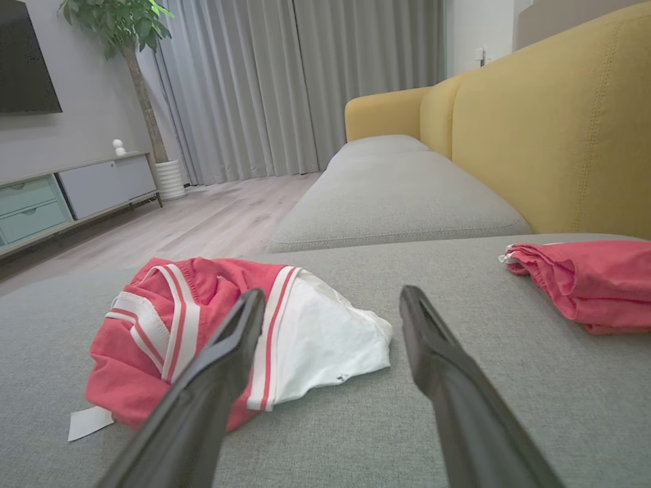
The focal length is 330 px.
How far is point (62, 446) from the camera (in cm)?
23.3
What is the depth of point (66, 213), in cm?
209.4
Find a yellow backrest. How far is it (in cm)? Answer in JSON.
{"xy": [605, 120], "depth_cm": 49.1}
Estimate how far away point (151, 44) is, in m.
2.791
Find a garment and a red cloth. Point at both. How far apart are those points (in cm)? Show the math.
Garment: at (325, 339), depth ≈ 26.3 cm
Red cloth: at (626, 287), depth ≈ 23.4 cm
Offset in the image plane ≈ 22.1 cm
Depth offset = 26.3 − 23.4 = 2.9 cm
Straight-line distance = √(offset in the image plane² + depth offset²) = √(22.1² + 2.9²) = 22.3 cm
